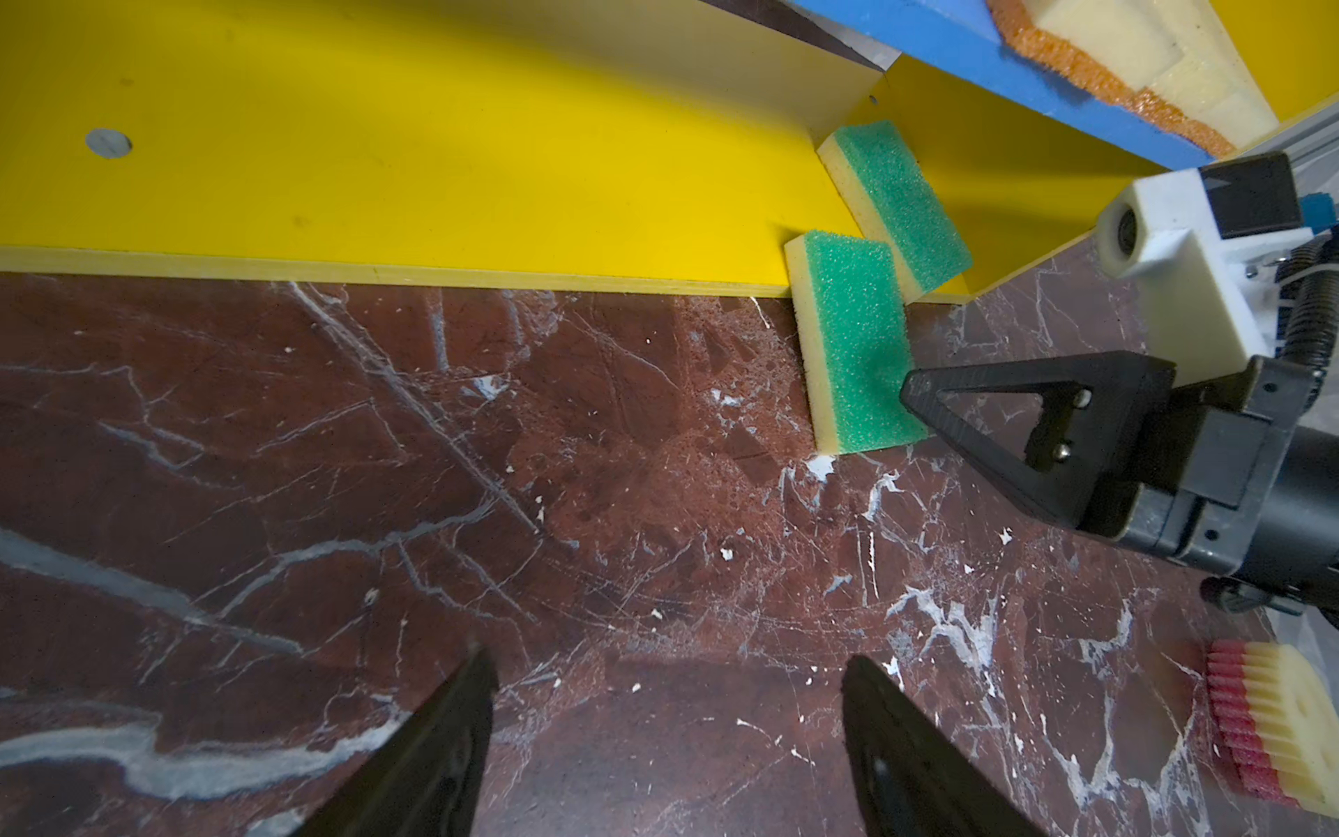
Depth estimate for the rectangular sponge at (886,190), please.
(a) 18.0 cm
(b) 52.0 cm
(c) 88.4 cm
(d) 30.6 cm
d
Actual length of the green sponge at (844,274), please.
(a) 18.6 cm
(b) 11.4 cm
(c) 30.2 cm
b
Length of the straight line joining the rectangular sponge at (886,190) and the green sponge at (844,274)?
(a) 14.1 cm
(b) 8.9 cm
b
